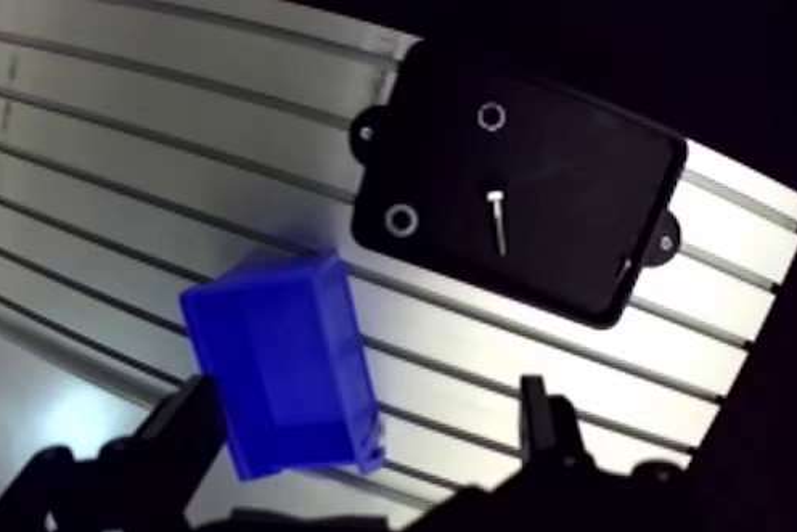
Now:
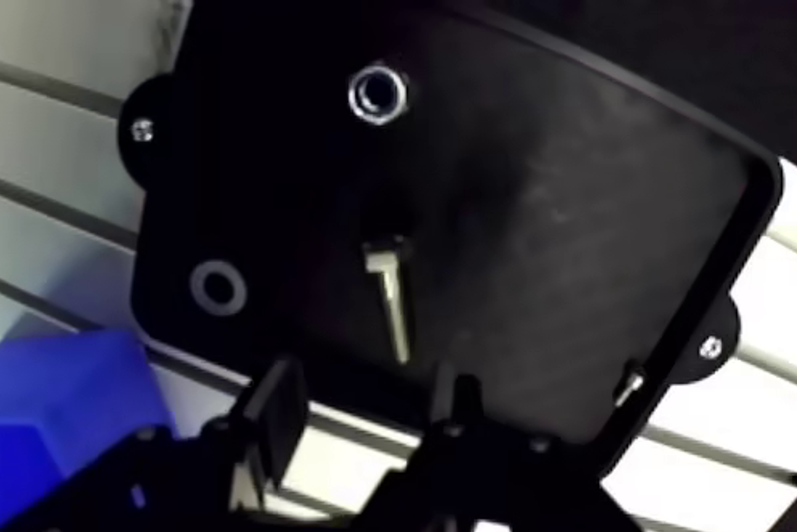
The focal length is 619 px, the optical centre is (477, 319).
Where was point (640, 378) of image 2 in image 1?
[629, 263]
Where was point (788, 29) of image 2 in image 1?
[771, 90]
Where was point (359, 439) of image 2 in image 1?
[473, 314]
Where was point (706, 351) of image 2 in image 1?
[663, 245]
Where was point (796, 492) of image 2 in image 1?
[744, 356]
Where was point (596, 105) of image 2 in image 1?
[592, 120]
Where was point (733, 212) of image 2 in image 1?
[667, 169]
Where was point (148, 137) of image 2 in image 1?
[369, 138]
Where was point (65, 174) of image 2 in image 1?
[306, 159]
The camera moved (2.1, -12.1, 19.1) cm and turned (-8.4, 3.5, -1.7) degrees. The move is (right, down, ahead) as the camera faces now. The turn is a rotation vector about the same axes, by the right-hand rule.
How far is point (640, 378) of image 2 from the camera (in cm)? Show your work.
In image 1: (629, 263)
Lens distortion: small
Without the rotation = (629, 263) rotated by (8.4, -3.5, 1.7) degrees = (595, 175)
Disparity in y = 175 − 378 = -203 px
Pixels from centre = 175 − 319 = -144 px
Depth = (focal length × move down − pixels from centre × move ahead) / disparity = (619 × (-12.1) − (-144) × 19.1) / (-203) = (-7489.9 − (-2750.4)) / (-203) = -4739.5 / (-203) = 23.3 cm
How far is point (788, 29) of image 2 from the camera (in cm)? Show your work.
In image 1: (771, 90)
Lens distortion: too large to triangulate
Depth by eye ≈ 95.4 cm
